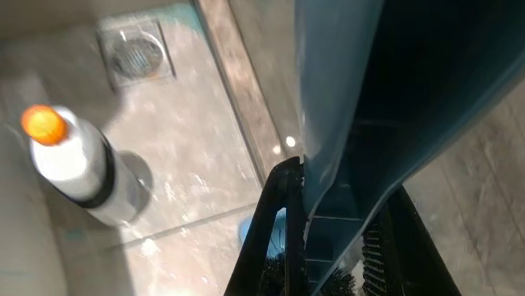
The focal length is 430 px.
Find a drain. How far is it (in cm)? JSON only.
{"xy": [138, 52], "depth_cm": 61.7}
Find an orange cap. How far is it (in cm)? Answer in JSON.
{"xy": [49, 127], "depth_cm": 35.3}
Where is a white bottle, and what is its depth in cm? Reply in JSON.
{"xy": [79, 164], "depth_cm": 38.5}
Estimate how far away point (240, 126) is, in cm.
59.9
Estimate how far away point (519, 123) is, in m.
0.63
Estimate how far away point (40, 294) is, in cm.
46.6
